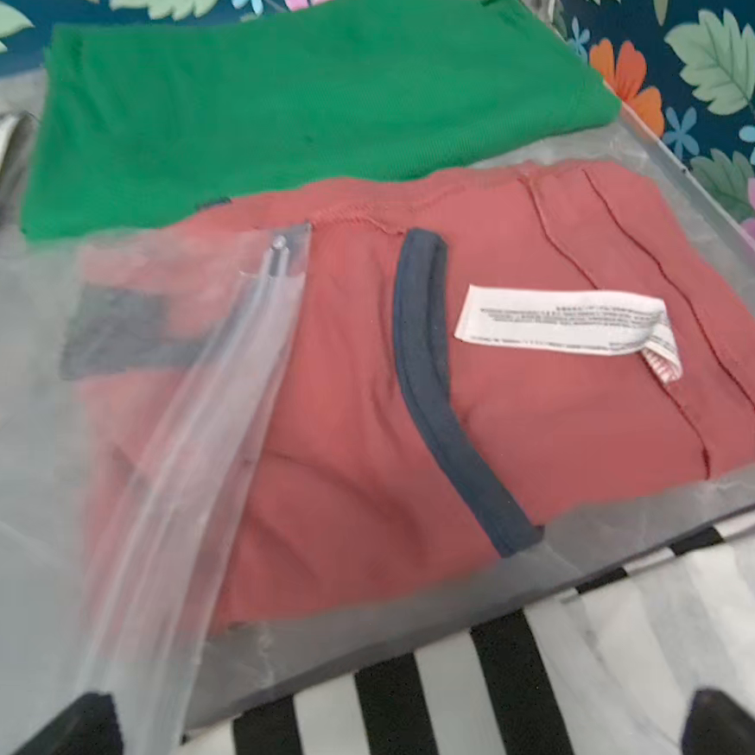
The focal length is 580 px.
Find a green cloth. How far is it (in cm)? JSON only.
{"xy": [402, 80], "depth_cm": 32.6}
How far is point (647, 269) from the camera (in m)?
0.25
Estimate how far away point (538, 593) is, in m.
0.20
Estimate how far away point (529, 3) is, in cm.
44.3
